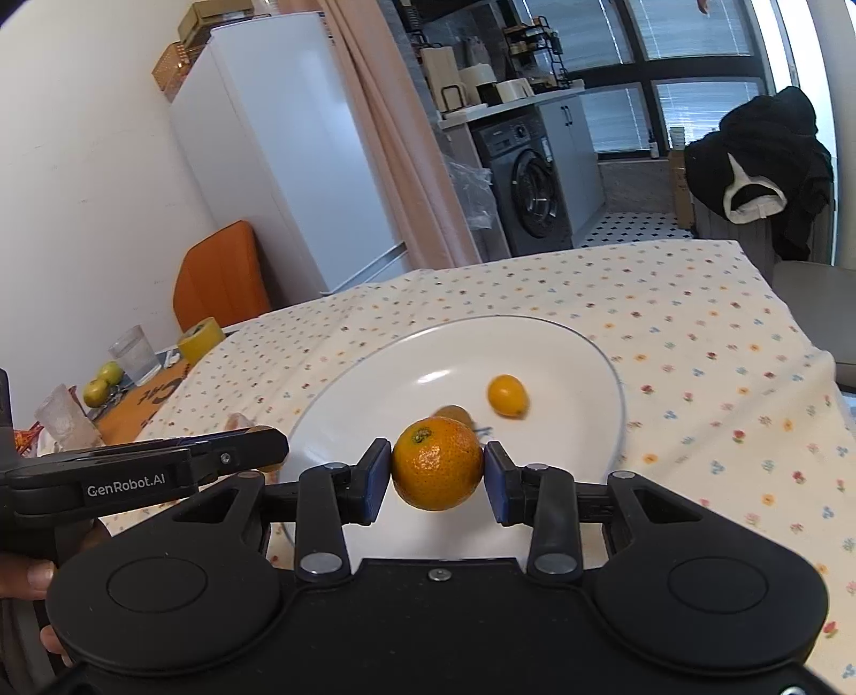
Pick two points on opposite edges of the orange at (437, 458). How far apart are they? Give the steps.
True size ≈ 3.2 cm
Endpoints: (437, 416), (437, 510)
Apparent size = 510 − 416 = 94 px
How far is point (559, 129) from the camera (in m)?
1.872
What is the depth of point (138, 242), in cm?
104.6
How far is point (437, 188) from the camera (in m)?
1.211
